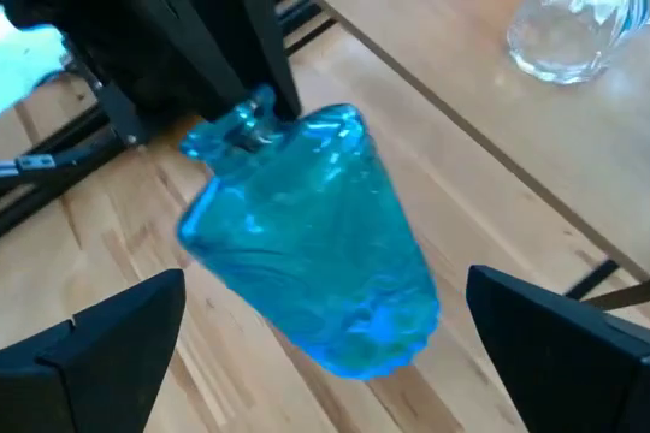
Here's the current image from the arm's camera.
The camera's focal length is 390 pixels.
gripper aim correction toward the blue vase (inches):
left 0.2 / up 0.6
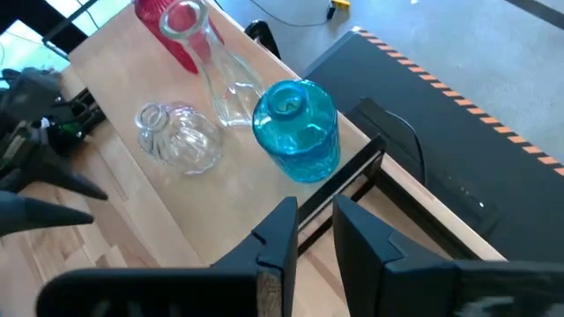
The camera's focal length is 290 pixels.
gripper aim correction toward the teal vase (inches):
left 0.2 / up 0.2
